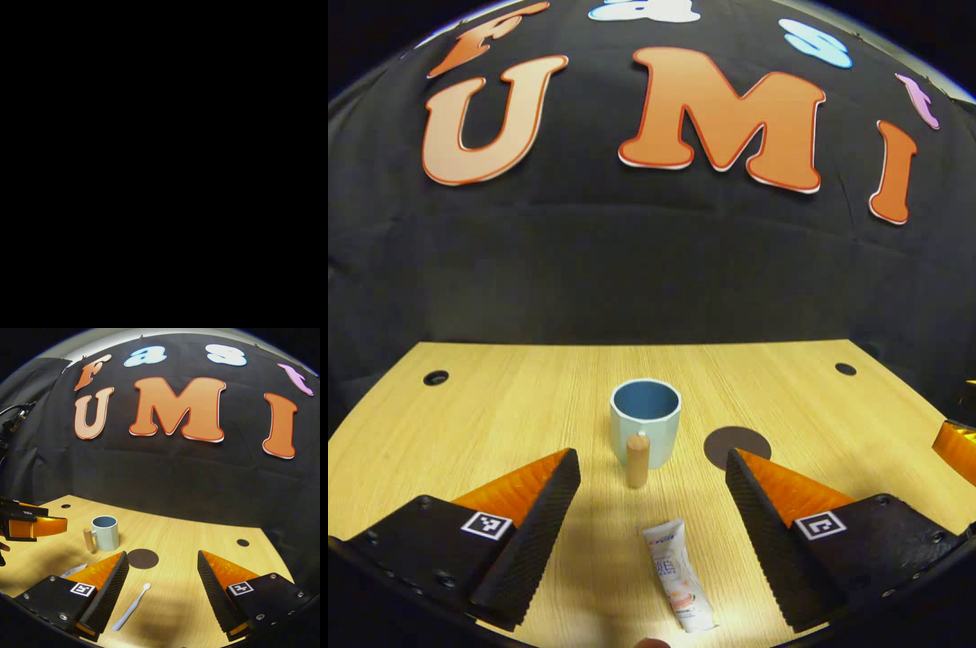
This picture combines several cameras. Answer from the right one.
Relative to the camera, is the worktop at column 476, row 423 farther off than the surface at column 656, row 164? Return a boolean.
false
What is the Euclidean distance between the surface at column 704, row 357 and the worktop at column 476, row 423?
43.6 centimetres
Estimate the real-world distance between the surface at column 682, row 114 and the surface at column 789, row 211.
31.0 centimetres
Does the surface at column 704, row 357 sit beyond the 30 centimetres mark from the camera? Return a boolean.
true
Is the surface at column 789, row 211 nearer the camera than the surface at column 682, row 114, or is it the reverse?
the surface at column 682, row 114
